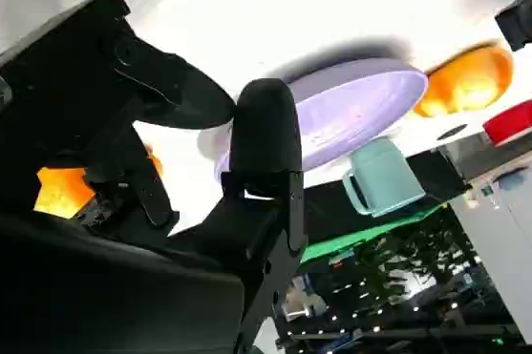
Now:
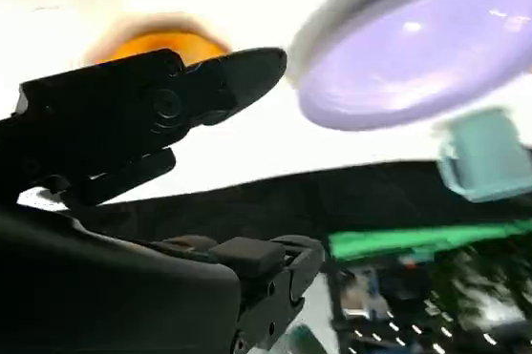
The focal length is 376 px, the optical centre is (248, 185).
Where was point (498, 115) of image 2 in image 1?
[384, 141]
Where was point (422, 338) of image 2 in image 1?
[359, 321]
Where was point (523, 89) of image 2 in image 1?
[399, 122]
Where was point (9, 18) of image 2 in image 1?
out of view
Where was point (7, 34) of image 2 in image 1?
out of view
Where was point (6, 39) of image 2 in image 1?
out of view
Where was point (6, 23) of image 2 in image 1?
out of view
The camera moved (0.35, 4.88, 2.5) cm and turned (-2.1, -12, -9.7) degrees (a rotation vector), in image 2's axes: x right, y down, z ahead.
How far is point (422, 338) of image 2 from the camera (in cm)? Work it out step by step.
Match in image 1: (359, 321)
Lens distortion: small
With the camera's turn undone = (359, 321) rotated by (2.1, 12, 9.7) degrees = (423, 341)
Shift in y = 341 - 338 = 3 px, too small to triangulate
Estimated depth ≈ 401.3 cm
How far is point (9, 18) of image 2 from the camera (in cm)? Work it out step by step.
Match in image 1: out of view, so can't triangulate
Estimated depth ≈ 20.7 cm
